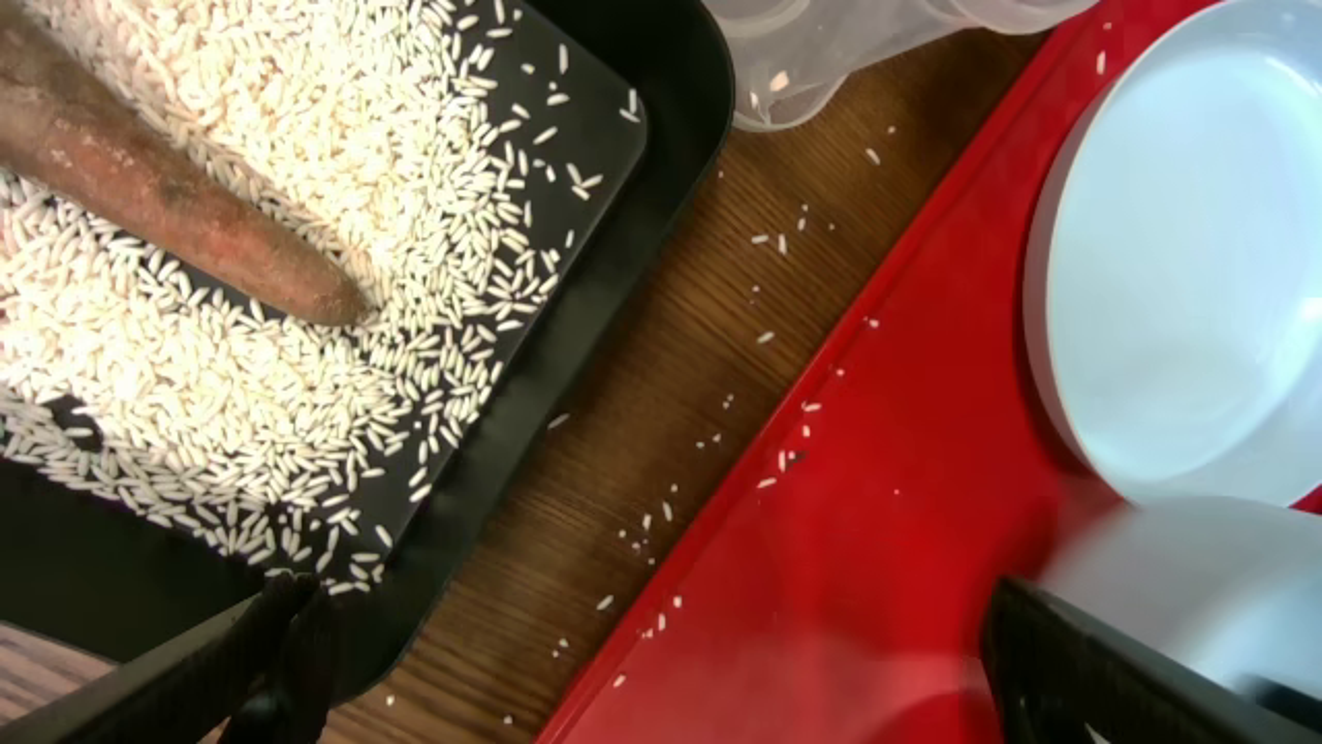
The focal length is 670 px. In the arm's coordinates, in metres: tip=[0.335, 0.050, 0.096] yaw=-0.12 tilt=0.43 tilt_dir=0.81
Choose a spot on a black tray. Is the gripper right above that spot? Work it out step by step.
Black tray: at (112, 585)
Where the gripper would land: (561, 447)
Error right in the image ≈ -0.107 m
Error up in the image ≈ -0.023 m
Image right, in the arm's axes = (cos(yaw), sin(yaw)) = (cos(-0.12), sin(-0.12)) = (0.993, -0.120)
Image up, in the arm's axes = (-sin(yaw), cos(yaw)) = (0.120, 0.993)
Move = error right × image right + error up × image up = -0.107 × (0.993, -0.120) + (-0.023) × (0.120, 0.993) = (-0.109, -0.010) m
New position = tip + move = (0.335, 0.050) + (-0.109, -0.010) = (0.226, 0.040) m
Length of the move = √((-0.109)² + (-0.010)²) = 0.109 m
Lined up (within 0.02 m)? 0.109 ≥ 0.02, so no
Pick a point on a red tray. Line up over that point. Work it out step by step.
Red tray: at (833, 569)
Where the gripper would land: (561, 447)
Error right in the image ≈ 0.091 m
Error up in the image ≈ -0.047 m
Image right, in the arm's axes = (cos(yaw), sin(yaw)) = (cos(-0.12), sin(-0.12)) = (0.993, -0.120)
Image up, in the arm's axes = (-sin(yaw), cos(yaw)) = (0.120, 0.993)
Move = error right × image right + error up × image up = 0.091 × (0.993, -0.120) + (-0.047) × (0.120, 0.993) = (0.085, -0.058) m
New position = tip + move = (0.335, 0.050) + (0.085, -0.058) = (0.420, -0.008) m
Length of the move = √(0.085² + (-0.058)²) = 0.103 m
Already lined up (within 0.02 m)? 0.103 ≥ 0.02, so no
